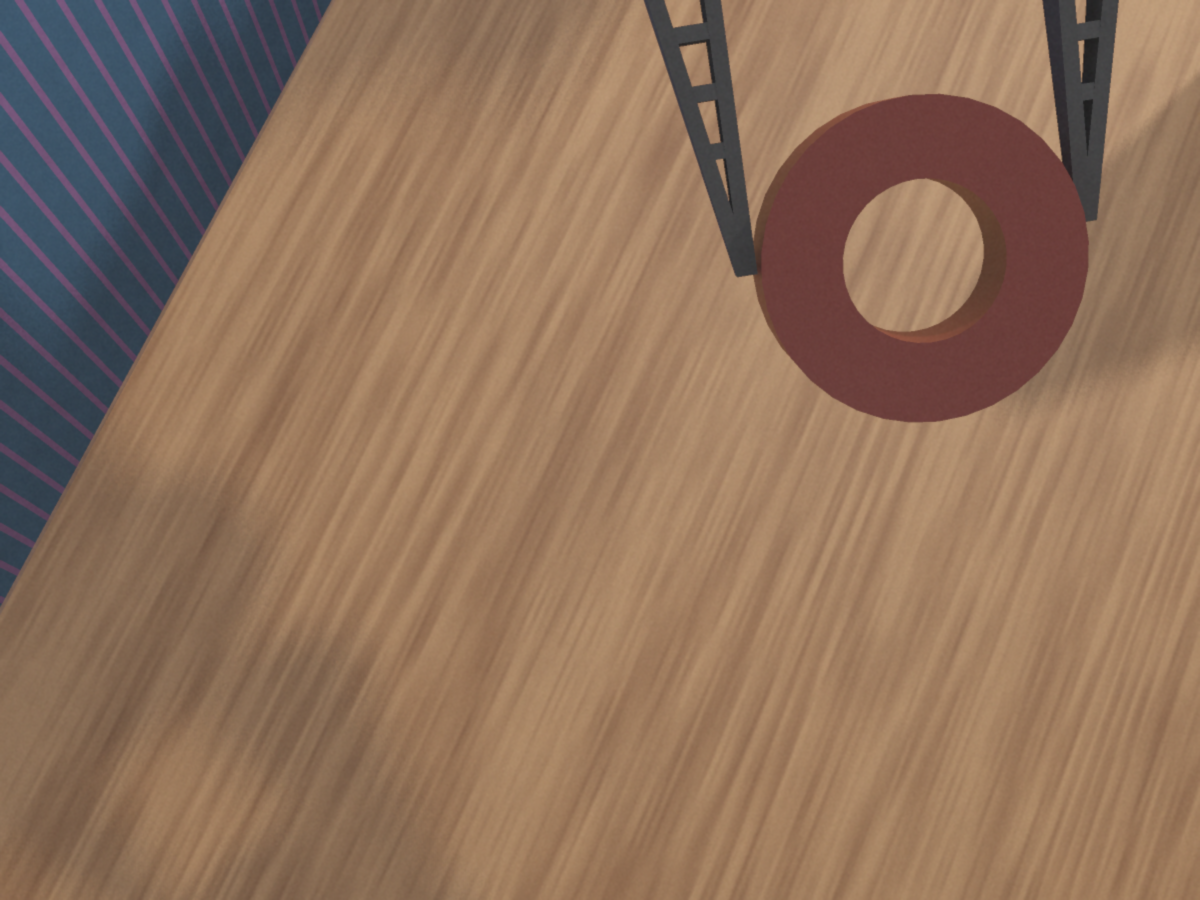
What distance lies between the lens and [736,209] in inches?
12.18

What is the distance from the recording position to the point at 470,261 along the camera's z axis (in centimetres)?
50.3

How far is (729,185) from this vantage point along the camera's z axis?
309 mm

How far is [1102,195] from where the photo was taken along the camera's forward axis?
0.510 m

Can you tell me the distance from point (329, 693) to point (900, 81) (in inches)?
10.69

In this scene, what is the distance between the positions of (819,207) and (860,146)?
0.014 metres

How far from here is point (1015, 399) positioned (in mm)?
492

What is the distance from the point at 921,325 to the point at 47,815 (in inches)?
12.01

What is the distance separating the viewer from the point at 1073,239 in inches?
11.98

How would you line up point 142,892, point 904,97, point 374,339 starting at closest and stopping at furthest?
point 904,97, point 142,892, point 374,339

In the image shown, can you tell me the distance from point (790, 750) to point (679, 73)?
23.2 centimetres

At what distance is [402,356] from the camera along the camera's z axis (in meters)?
0.494

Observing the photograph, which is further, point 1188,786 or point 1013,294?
point 1188,786

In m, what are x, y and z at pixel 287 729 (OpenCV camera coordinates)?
(-0.093, 0.083, 0.464)

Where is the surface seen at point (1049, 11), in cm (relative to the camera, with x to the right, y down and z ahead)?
(8.8, -8.6, 30.7)

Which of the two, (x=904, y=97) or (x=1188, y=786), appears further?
(x=1188, y=786)

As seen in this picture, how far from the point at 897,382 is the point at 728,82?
68 millimetres

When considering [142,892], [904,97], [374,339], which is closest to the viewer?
[904,97]

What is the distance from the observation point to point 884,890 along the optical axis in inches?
17.85

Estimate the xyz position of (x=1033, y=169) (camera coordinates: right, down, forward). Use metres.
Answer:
(0.084, -0.054, 0.302)

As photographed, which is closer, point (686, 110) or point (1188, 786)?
point (686, 110)

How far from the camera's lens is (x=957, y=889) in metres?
0.454

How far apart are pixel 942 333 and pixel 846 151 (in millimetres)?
43
